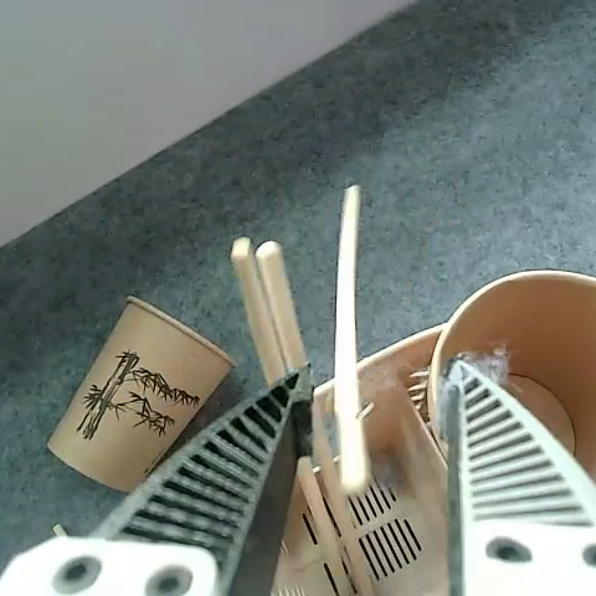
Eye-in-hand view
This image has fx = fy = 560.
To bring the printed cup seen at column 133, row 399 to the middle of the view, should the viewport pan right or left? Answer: left
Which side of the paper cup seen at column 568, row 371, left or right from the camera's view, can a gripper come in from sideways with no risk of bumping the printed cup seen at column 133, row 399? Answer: right
